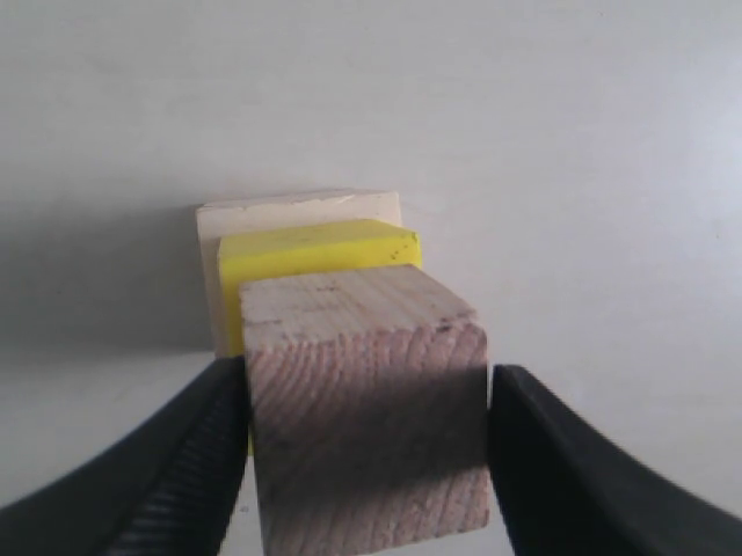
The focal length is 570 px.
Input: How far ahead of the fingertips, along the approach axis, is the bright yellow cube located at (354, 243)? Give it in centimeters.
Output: 5.7 centimeters
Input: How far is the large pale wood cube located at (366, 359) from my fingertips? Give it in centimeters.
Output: 1.9 centimeters
